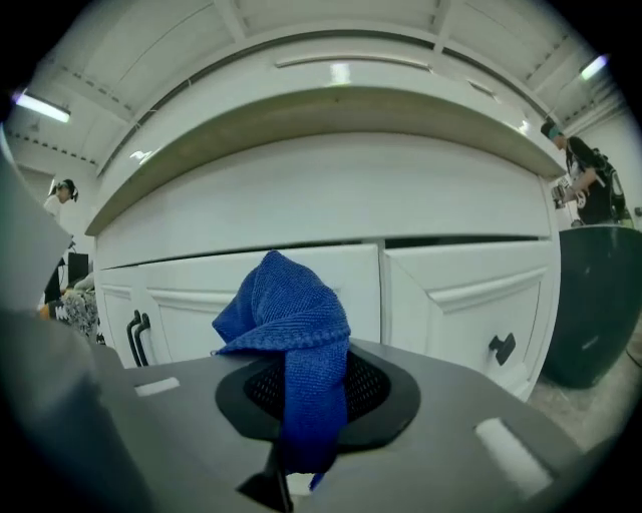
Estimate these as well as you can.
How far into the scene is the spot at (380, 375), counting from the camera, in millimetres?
57 mm
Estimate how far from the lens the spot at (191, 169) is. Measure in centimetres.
11.6 cm
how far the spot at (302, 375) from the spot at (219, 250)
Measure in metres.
0.112 m
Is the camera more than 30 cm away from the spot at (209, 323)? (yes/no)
No
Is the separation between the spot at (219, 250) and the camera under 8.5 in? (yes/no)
Yes
